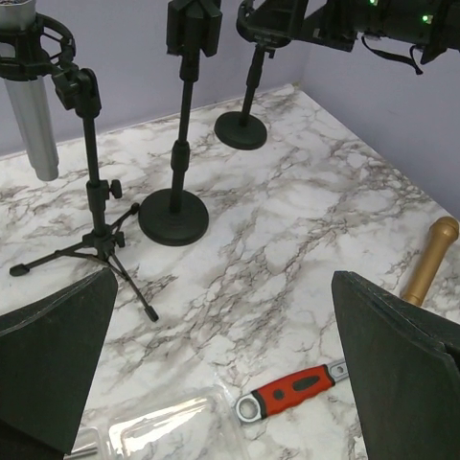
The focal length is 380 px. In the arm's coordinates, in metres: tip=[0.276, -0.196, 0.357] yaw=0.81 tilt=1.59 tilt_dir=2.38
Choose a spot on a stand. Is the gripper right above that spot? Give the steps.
Stand: at (174, 219)
Where the gripper would land: (171, 454)
Gap right in the image ≈ -0.035 m
Gap up in the image ≈ 0.312 m
Image right, in the arm's axes = (cos(yaw), sin(yaw)) = (cos(0.81), sin(0.81)) = (0.689, 0.724)
Image up, in the arm's axes = (-sin(yaw), cos(yaw)) = (-0.724, 0.689)
Move = gap right * image right + gap up * image up = -0.035 * (0.689, 0.724) + 0.312 * (-0.724, 0.689) = (-0.250, 0.190) m
New position = tip + move = (0.276, -0.196) + (-0.250, 0.190) = (0.026, -0.006) m
Length of the move = sqrt((-0.250)^2 + 0.190^2) = 0.314 m
Lined up (within 0.02 m)? 0.314 >= 0.02, so no
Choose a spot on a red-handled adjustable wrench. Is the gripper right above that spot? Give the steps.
Red-handled adjustable wrench: at (285, 393)
Where the gripper would land: (171, 454)
Gap right in the image ≈ 0.127 m
Gap up in the image ≈ 0.068 m
Image right, in the arm's axes = (cos(yaw), sin(yaw)) = (cos(0.81), sin(0.81)) = (0.689, 0.724)
Image up, in the arm's axes = (-sin(yaw), cos(yaw)) = (-0.724, 0.689)
Move = gap right * image right + gap up * image up = 0.127 * (0.689, 0.724) + 0.068 * (-0.724, 0.689) = (0.038, 0.139) m
New position = tip + move = (0.276, -0.196) + (0.038, 0.139) = (0.314, -0.057) m
Length of the move = sqrt(0.038^2 + 0.139^2) = 0.144 m
Lined up (within 0.02 m)? 0.144 >= 0.02, so no
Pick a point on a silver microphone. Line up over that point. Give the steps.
Silver microphone: at (40, 144)
Where the gripper would land: (171, 454)
Gap right in the image ≈ -0.184 m
Gap up in the image ≈ 0.254 m
Image right, in the arm's axes = (cos(yaw), sin(yaw)) = (cos(0.81), sin(0.81)) = (0.689, 0.724)
Image up, in the arm's axes = (-sin(yaw), cos(yaw)) = (-0.724, 0.689)
Move = gap right * image right + gap up * image up = -0.184 * (0.689, 0.724) + 0.254 * (-0.724, 0.689) = (-0.311, 0.042) m
New position = tip + move = (0.276, -0.196) + (-0.311, 0.042) = (-0.035, -0.154) m
Length of the move = sqrt((-0.311)^2 + 0.042^2) = 0.314 m
Already lined up (within 0.02 m)? 0.314 >= 0.02, so no
